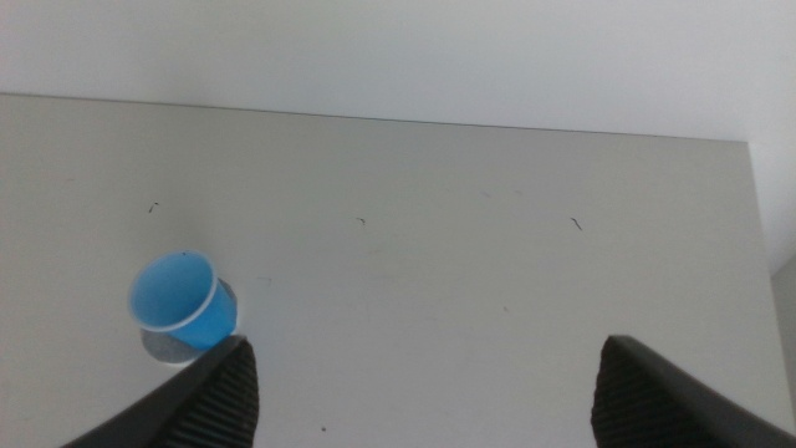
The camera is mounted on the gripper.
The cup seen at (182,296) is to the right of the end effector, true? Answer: No
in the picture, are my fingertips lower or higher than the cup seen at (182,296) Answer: Lower
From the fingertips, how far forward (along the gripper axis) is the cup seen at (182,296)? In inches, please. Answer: 13.1 inches
